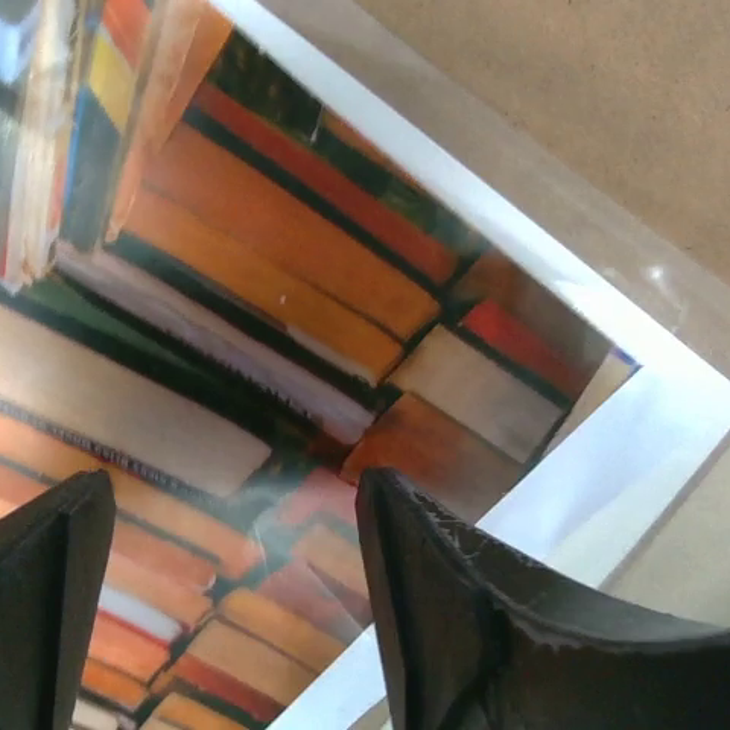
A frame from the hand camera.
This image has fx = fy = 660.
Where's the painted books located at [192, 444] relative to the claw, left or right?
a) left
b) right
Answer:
a
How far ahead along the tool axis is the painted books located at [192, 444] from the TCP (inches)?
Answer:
0.4 inches.
